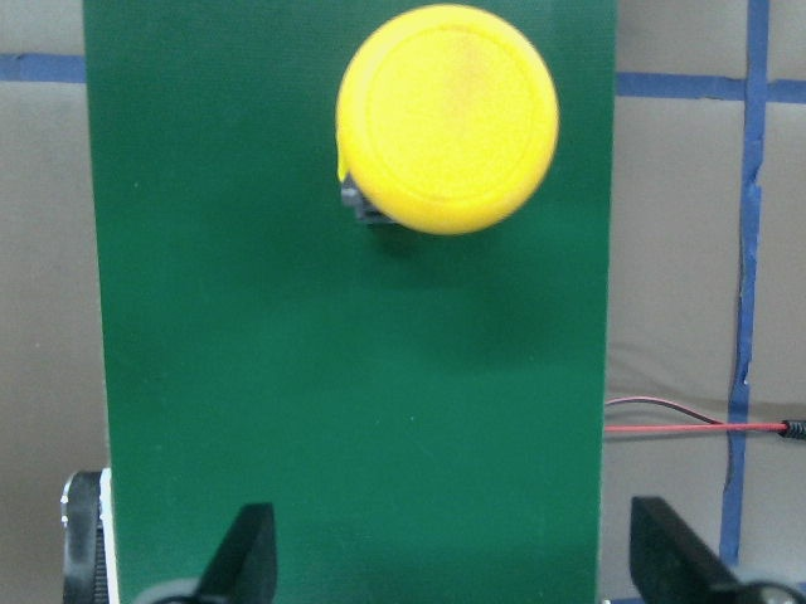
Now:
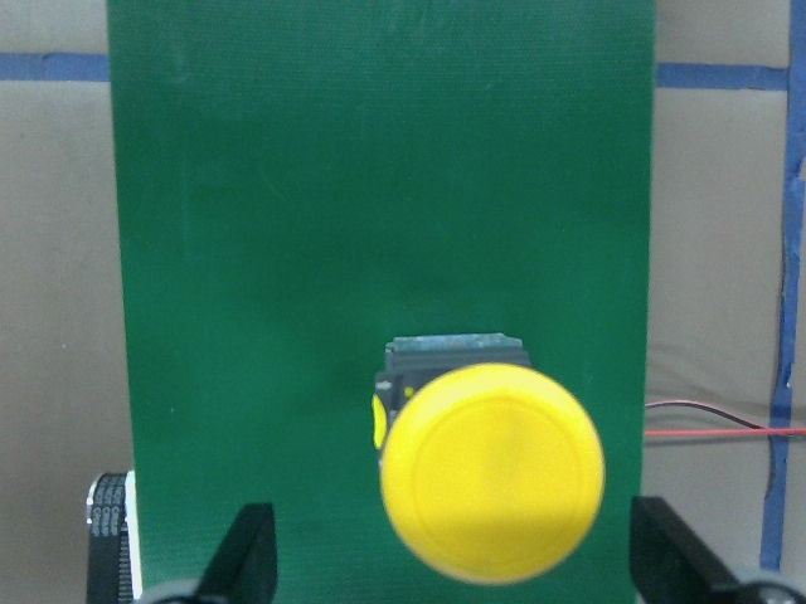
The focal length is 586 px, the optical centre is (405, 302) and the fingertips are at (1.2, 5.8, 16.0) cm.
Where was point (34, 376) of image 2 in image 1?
[7, 376]
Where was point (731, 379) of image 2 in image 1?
[690, 376]
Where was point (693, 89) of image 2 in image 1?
[655, 98]
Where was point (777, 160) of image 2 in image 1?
[735, 166]
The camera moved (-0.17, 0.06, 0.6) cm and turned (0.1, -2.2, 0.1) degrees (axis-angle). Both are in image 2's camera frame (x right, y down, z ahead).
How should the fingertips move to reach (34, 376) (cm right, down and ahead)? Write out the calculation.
In image 1: (7, 376)
Lens distortion: small
Corrected for the turn = (7, 376) rotated by (-0.1, 2.2, -0.1) degrees = (39, 376)
Disparity in x = 39 - 34 = 5 px, too small to triangulate
Estimated depth: about 23.2 cm
Right of the camera = (x - centre x) * depth / focal length = (34 - 405) * 23.2 / 586 = -14.7 cm
Down from the camera = (y - centre y) * depth / focal length = (376 - 302) * 23.2 / 586 = 2.9 cm
From the fingertips = (right, down, depth) - fingertips = (-14.7, 2.9, 23.2) - (1.2, 5.8, 16.0) = (-15.9, -2.9, 7.2) cm
If I closed now, would that point be between the fingertips? no
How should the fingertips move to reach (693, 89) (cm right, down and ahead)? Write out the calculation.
In image 1: (655, 98)
Lens distortion: small
Corrected for the turn = (655, 98) rotated by (-0.1, 2.2, -0.1) degrees = (682, 95)
Disparity in x = 682 - 693 = -11 px
Pixels from centre = 682 - 405 = 277 px
Depth = (focal length * move right - pixels from centre * move ahead) / disparity = (586 * (-0.17) - 277 * 0.6) / (-11) = (-99.62 - 166.2) / (-11) = -265.82 / (-11) = 24.2 cm
Right of the camera = (x - centre x) * depth / focal length = (693 - 405) * 24.2 / 586 = 11.9 cm
Down from the camera = (y - centre y) * depth / focal length = (89 - 302) * 24.2 / 586 = -8.8 cm
From the fingertips = (right, down, depth) - fingertips = (11.9, -8.8, 24.2) - (1.2, 5.8, 16.0) = (10.7, -14.6, 8.2) cm
If I closed now, would that point be between the fingertips? no
